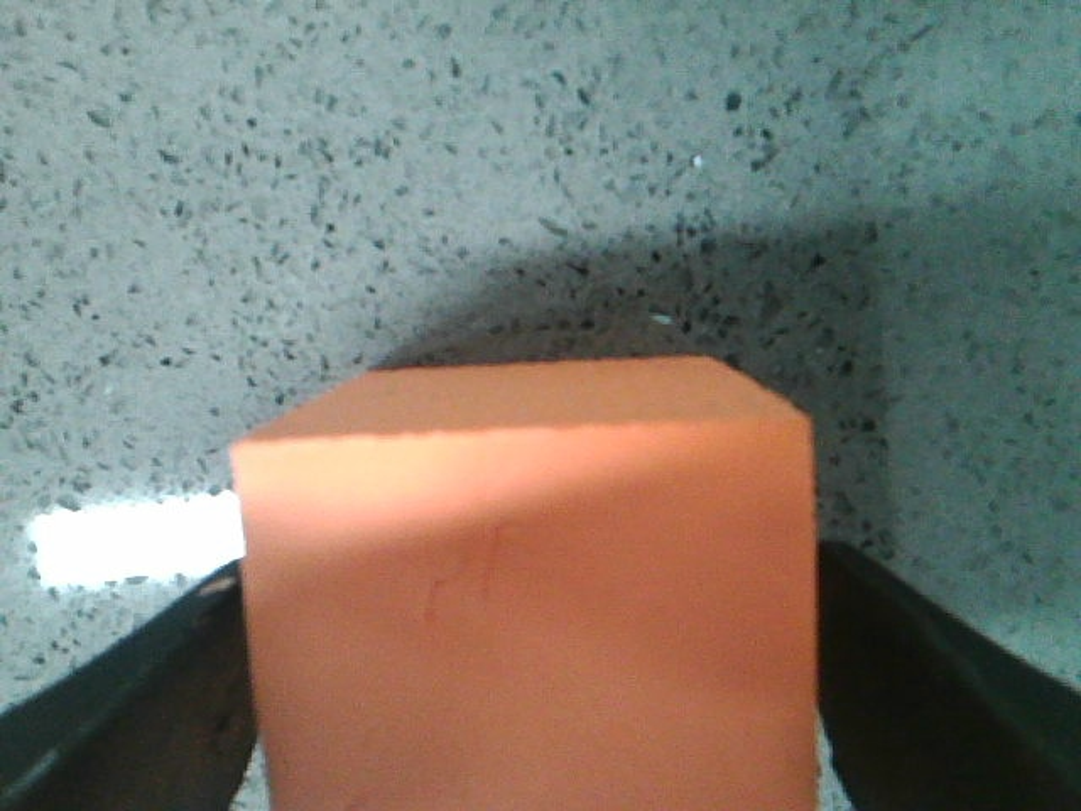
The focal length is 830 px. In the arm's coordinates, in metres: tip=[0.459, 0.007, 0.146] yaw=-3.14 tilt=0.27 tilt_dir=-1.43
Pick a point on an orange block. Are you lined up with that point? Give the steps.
Orange block: pixel (531, 575)
Going straight down, the gripper lands at: (556, 614)
Error right in the image ≈ -0.002 m
Error up in the image ≈ 0.015 m
Image right, in the arm's axes = (cos(yaw), sin(yaw)) = (cos(-3.14), sin(-3.14)) = (-1.000, -0.002)
Image up, in the arm's axes = (-sin(yaw), cos(yaw)) = (0.002, -1.000)
Move = error right · image right + error up · image up = -0.002 · (-1.000, -0.002) + 0.015 · (0.002, -1.000) = (0.002, -0.015) m
Goal = tip + move = (0.459, 0.007) + (0.002, -0.015) = (0.461, -0.008) m
Length of the move = √(0.002² + (-0.015)²) = 0.015 m
Lined up (within 0.02 m)? 0.015 < 0.02, so yes
